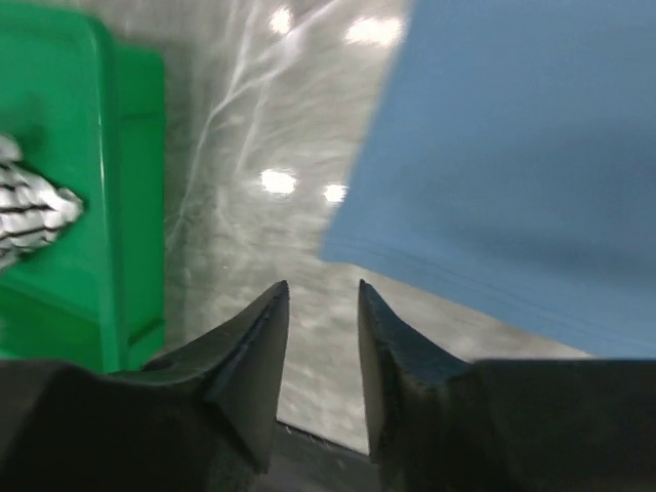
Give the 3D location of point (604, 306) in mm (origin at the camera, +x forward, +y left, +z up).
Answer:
(205, -138, -32)

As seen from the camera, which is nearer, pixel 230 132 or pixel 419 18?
pixel 419 18

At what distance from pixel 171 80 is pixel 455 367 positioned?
24.5 cm

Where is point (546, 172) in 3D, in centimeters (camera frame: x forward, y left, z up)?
(19.4, -10.2, 3.5)

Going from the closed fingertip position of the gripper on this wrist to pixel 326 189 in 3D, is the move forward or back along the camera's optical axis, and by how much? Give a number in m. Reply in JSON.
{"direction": "forward", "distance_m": 0.086}

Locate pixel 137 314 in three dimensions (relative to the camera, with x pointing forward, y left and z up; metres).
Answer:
(0.274, 0.136, -0.048)

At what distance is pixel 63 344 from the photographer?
312mm

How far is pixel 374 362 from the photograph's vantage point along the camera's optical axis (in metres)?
0.088

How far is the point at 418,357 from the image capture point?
82 mm

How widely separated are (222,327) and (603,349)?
0.206m

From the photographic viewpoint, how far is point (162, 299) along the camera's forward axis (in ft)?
1.001

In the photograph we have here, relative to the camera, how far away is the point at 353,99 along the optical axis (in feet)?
0.704

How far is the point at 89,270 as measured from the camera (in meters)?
0.321

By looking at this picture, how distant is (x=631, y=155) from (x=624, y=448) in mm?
197

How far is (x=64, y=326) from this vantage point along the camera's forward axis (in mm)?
328

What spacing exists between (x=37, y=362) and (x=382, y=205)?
20.2 centimetres

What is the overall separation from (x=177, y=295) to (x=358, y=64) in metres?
0.209

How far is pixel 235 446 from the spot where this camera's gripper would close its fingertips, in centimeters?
7.6

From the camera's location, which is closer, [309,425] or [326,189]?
[326,189]

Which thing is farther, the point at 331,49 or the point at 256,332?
the point at 331,49

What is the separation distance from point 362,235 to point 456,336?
0.082 m

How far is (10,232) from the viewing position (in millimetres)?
293

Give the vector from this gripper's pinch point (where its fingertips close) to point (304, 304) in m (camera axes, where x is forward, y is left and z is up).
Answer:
(0.118, 0.015, -0.022)

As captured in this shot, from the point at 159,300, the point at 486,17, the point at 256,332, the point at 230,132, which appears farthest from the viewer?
the point at 159,300

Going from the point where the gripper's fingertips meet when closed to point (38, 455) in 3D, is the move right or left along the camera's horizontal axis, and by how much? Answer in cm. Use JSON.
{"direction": "left", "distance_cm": 1.9}

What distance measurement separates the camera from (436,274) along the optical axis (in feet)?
0.753

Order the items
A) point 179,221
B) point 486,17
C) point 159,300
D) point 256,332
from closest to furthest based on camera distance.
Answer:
point 256,332 < point 486,17 < point 179,221 < point 159,300
